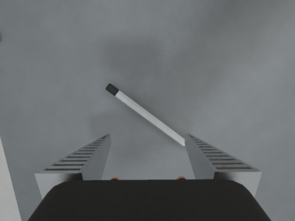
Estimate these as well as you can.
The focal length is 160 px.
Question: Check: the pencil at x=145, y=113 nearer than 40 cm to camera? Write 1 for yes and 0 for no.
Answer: 1

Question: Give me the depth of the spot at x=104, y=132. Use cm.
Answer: 21.7 cm

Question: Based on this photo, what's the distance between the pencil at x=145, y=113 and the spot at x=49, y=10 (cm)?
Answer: 15.4 cm

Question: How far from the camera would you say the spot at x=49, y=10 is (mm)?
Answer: 168 mm

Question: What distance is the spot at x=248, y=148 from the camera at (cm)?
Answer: 21.8 cm

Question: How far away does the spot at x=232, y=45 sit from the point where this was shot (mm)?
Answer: 173 mm

